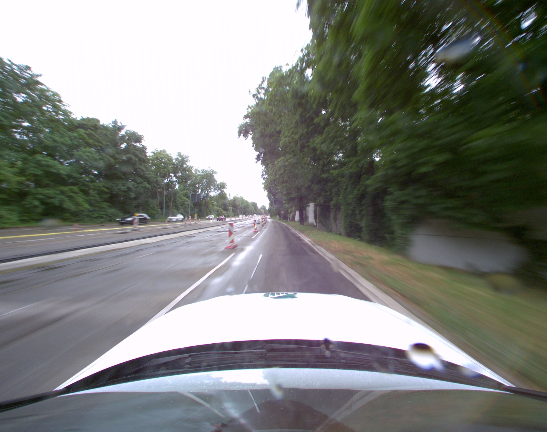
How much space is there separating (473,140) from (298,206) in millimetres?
26136

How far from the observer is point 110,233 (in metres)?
16.1

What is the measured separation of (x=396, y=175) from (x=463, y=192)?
178cm

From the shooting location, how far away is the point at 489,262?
6239 millimetres

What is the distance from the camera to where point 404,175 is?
22.1ft

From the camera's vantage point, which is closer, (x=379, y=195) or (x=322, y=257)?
(x=322, y=257)

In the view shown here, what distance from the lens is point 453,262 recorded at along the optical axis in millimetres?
6759

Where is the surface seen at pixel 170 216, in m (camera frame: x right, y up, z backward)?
(-22.76, -0.35, -43.74)

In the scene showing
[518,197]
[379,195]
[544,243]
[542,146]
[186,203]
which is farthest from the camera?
[186,203]

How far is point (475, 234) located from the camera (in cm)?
647

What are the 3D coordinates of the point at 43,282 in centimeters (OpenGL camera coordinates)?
(-550, -157, -481)

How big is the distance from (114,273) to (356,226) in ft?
47.1

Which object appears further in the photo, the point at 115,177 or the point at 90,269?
the point at 115,177

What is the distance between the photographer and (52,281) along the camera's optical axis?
4880 millimetres

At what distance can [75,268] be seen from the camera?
614cm

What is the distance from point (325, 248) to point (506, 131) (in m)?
6.11

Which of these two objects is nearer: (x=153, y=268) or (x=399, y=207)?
(x=153, y=268)

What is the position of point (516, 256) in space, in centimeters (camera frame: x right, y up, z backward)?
(678, -118, -581)

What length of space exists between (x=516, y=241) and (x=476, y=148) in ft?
13.1

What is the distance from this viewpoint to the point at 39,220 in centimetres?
2311

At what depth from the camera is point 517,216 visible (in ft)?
19.0

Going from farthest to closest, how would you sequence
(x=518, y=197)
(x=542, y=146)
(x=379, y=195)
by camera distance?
1. (x=379, y=195)
2. (x=518, y=197)
3. (x=542, y=146)

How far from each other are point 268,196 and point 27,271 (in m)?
67.9
